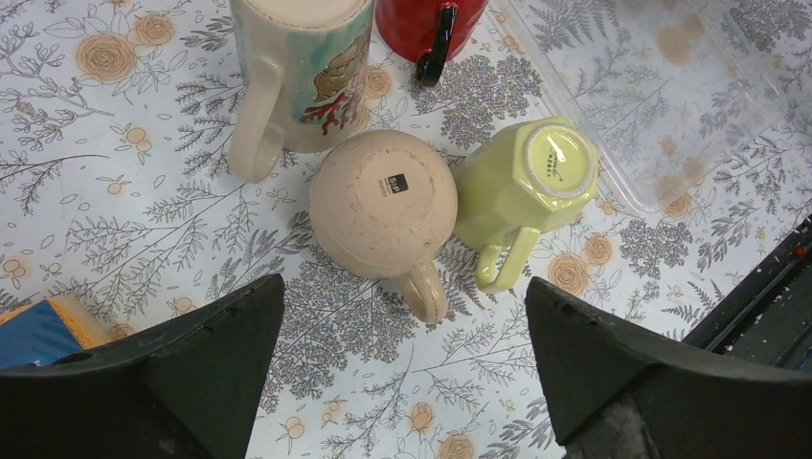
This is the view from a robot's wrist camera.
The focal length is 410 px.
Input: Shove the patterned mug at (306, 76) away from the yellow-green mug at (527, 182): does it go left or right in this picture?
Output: Left
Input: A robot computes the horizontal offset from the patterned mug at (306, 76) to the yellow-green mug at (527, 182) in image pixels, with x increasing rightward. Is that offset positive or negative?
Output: Positive
